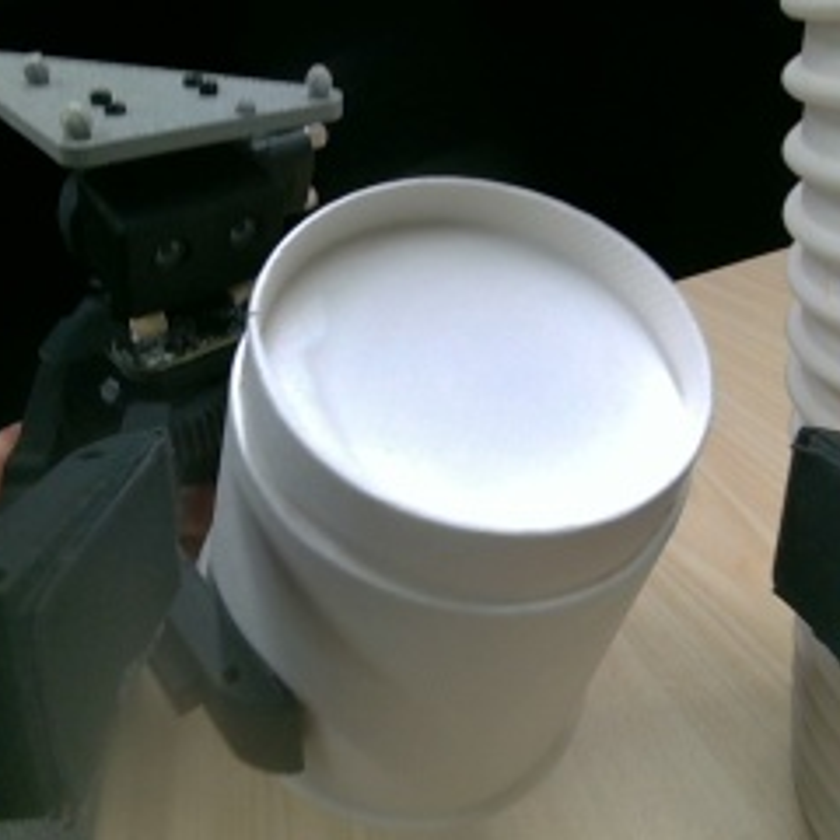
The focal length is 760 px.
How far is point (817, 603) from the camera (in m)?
0.10
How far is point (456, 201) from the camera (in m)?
0.09
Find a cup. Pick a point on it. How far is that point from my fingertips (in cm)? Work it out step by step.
Where the fingertips would meet: at (467, 477), depth ≈ 11.2 cm
Cup: at (474, 390), depth ≈ 8.1 cm
Forward = object depth - fingertip depth = 8.1 - 11.2 = -3.1 cm
Right of the fingertips ≈ -0.2 cm
Down from the fingertips ≈ -1.2 cm
Total distance = sqrt(forward^2 + right^2 + down^2) = sqrt((-3.1)^2 + (-0.2)^2 + (-1.2)^2) = 3.3 cm
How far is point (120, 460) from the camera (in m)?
0.10
